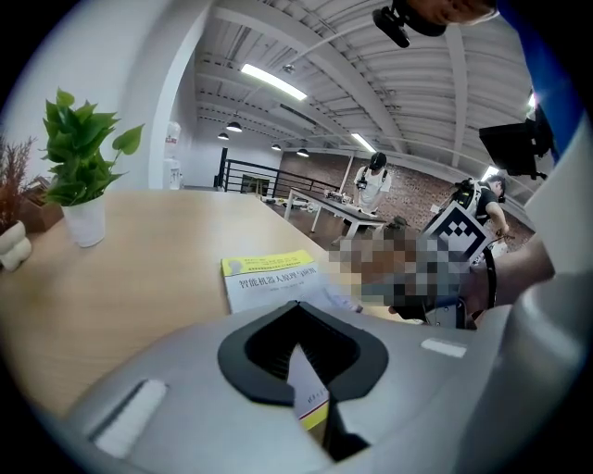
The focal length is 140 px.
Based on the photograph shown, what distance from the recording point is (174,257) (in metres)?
0.21

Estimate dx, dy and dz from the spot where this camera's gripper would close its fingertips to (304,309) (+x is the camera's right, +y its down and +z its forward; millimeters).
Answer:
(-1, 2, -18)

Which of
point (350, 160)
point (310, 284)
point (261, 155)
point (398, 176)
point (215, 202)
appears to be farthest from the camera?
point (261, 155)

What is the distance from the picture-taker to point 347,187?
15.778 feet

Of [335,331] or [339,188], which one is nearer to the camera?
[335,331]

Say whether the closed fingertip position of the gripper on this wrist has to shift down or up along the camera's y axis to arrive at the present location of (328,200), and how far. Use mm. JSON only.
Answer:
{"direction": "up", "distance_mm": 462}

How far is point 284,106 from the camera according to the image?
2.99 metres

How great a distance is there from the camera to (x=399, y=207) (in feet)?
12.22

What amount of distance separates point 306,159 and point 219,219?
250.17 inches

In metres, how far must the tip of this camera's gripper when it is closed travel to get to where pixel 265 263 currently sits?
0.16

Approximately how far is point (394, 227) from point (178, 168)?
519.9cm

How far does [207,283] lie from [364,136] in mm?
5166

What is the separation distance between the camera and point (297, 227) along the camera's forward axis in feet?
8.91

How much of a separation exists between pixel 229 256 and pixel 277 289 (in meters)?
0.13

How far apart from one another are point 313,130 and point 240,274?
17.524 feet

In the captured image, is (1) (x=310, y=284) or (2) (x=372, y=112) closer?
(1) (x=310, y=284)

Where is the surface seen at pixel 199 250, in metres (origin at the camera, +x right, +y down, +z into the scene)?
(-0.198, 0.036, 0.255)

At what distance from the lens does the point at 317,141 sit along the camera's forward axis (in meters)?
5.05

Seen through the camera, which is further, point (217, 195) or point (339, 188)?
point (339, 188)

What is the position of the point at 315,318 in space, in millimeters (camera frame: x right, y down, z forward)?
(13, 54, 81)

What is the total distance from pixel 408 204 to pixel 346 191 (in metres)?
2.17

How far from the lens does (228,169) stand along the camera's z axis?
303.9 centimetres

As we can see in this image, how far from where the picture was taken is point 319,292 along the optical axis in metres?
0.23

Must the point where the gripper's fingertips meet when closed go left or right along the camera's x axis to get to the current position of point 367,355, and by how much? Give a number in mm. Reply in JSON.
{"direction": "right", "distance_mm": 23}

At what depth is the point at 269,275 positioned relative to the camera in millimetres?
233

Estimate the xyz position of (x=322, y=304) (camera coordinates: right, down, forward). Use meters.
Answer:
(0.044, 0.113, 0.205)

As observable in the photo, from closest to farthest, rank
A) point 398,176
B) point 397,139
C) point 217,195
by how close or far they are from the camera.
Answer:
point 217,195, point 397,139, point 398,176
